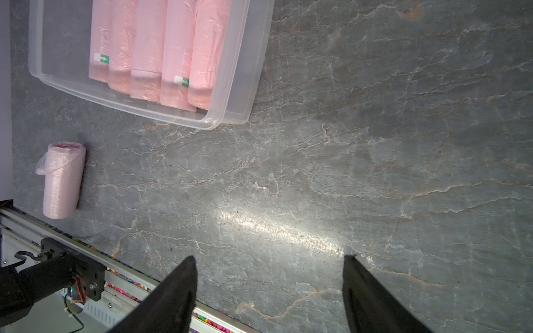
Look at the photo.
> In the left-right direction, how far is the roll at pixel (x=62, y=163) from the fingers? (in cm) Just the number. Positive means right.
-36
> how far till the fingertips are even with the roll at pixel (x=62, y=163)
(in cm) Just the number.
23
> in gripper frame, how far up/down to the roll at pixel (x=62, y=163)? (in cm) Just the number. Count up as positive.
-6
